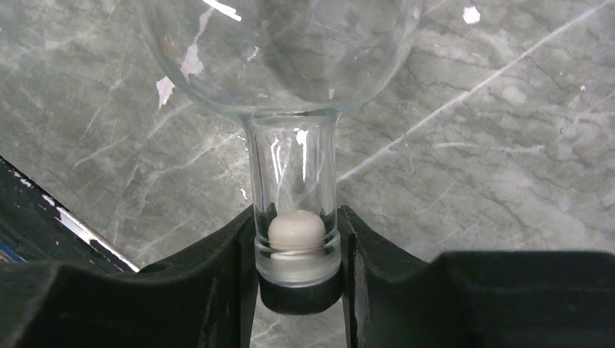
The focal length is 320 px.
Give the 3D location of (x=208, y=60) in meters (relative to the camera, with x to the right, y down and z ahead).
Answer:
(-0.056, -0.060, 0.169)

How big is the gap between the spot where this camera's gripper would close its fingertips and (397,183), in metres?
0.050

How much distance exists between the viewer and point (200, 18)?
16.5cm

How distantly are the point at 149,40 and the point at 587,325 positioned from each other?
20.8 centimetres

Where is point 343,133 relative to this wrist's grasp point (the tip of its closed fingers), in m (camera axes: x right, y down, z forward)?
(0.021, -0.038, 0.010)

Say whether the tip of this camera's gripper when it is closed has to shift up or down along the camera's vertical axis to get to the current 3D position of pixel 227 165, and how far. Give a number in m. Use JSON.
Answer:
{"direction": "up", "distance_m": 0.023}

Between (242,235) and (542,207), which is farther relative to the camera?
(542,207)

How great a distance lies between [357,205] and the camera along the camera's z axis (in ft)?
0.538

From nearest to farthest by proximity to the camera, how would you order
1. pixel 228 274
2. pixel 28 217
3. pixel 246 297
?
1. pixel 228 274
2. pixel 246 297
3. pixel 28 217

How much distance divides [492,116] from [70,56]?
9.43 inches

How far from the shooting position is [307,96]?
0.159 meters

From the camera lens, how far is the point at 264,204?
0.123 metres

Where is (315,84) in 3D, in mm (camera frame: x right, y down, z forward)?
(1, -44, 157)

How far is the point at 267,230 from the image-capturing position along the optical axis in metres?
0.119

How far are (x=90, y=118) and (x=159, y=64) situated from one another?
6.3 cm

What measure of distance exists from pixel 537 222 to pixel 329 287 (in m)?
0.104

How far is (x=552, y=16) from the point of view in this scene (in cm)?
12.9

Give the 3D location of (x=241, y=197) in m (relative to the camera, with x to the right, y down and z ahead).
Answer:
(-0.041, 0.014, 0.180)

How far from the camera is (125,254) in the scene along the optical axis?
0.688 feet

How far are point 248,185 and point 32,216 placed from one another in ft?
0.567

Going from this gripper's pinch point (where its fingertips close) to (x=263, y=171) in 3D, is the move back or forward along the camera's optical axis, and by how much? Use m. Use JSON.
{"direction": "back", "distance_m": 0.028}

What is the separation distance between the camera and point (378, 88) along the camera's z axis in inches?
5.93

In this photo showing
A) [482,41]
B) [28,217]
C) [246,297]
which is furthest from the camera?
[28,217]

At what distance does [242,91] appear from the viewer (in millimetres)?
167

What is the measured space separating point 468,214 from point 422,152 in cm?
3.7
